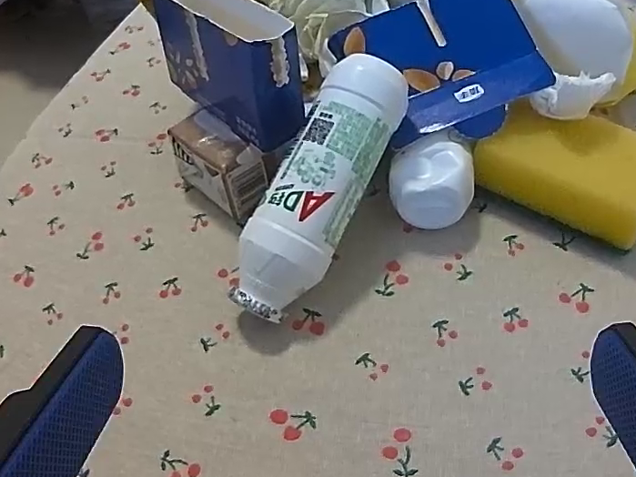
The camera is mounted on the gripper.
If you walked around to the far side and faced the camera, would the yellow sponge be on your left or right relative to the white plastic bottle at 324,181?
left
As the camera sees it, on which side, left or right, is the yellow sponge free to be touched without a sideways swipe also catching the white plastic bottle at 324,181?
right
Once the photo is flipped left to right, which side of the frame holds the cherry-print cloth at 448,440, left or right?
left
